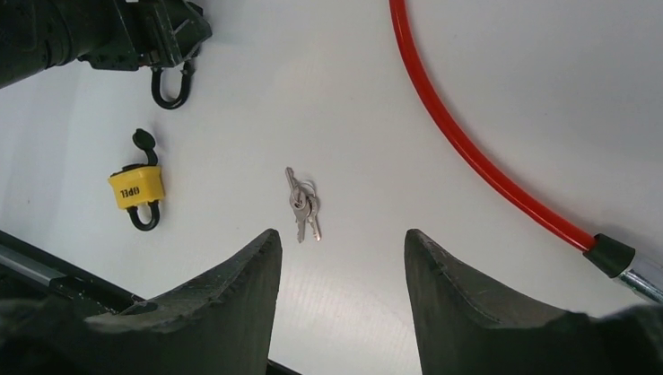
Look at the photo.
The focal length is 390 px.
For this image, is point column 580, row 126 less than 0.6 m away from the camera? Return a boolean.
True
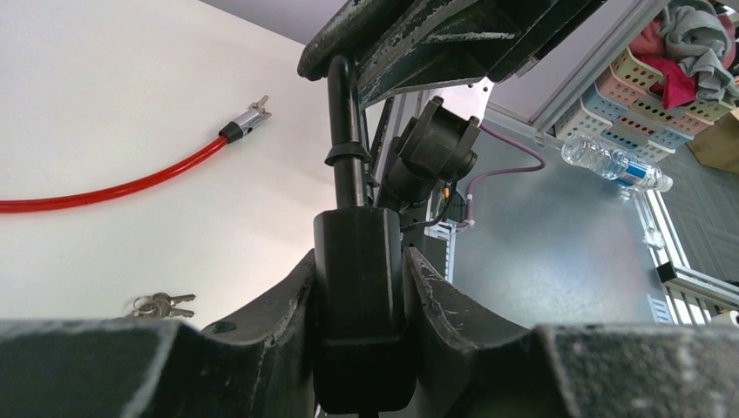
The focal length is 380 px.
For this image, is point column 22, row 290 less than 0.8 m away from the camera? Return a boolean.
True
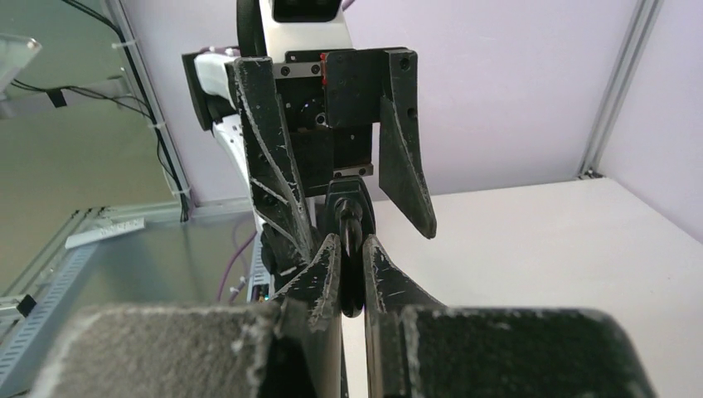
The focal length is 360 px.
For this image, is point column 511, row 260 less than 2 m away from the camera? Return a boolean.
True
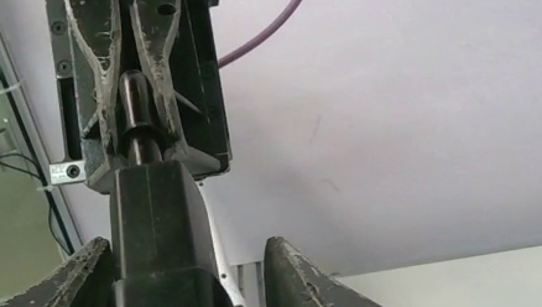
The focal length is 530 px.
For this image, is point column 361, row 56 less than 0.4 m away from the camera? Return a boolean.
False
